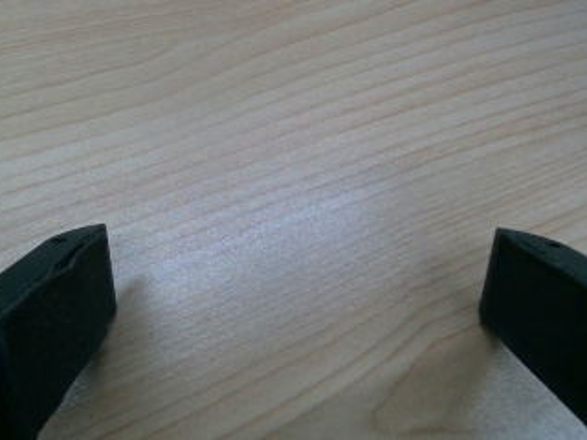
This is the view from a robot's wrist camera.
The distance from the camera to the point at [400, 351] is 97mm.
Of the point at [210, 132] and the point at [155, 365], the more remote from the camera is the point at [210, 132].
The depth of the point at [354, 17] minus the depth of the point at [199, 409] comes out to 64mm.
